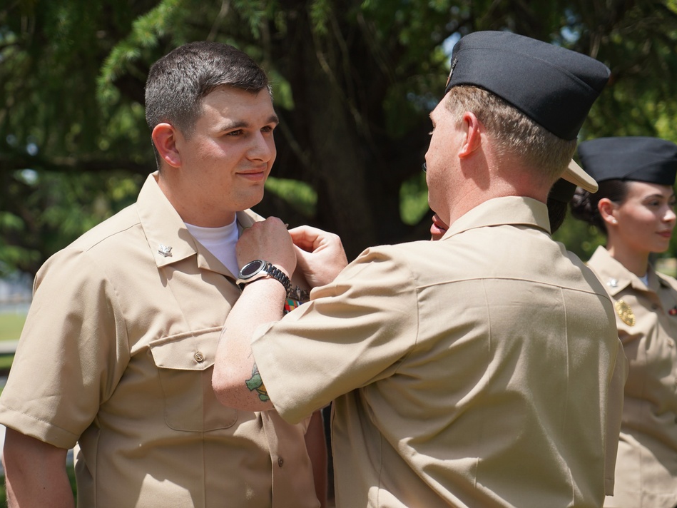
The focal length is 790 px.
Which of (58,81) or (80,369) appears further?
(58,81)

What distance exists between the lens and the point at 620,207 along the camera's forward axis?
3.76 meters

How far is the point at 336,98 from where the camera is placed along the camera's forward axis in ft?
17.6

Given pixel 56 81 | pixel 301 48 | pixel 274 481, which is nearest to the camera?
pixel 274 481

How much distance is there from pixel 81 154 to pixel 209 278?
5.12 meters

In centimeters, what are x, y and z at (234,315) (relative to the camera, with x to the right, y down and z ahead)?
(-27, 16, 204)

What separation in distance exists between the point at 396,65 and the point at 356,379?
4.26m

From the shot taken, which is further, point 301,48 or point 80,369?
point 301,48

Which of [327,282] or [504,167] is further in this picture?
[327,282]

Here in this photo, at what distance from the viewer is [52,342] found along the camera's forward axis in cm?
208

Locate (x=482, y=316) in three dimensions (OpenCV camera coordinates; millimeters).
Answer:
(327, 142, 1787)

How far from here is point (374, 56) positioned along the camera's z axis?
5.08m

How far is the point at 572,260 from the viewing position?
2036 mm

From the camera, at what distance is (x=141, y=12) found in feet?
15.6

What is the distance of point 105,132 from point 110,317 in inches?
210

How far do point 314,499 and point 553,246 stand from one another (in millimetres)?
1080

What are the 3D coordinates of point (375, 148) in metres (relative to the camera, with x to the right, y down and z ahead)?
(0.31, -0.89, 6.64)

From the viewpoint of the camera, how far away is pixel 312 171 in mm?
5978

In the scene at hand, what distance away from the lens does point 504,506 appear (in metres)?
1.81

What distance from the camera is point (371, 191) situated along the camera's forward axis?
6.69 meters

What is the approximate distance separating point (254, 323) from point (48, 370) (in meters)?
0.57

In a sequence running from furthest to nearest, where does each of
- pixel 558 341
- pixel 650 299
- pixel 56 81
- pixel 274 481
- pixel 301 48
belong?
1. pixel 301 48
2. pixel 56 81
3. pixel 650 299
4. pixel 274 481
5. pixel 558 341

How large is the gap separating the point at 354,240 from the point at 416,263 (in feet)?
13.5
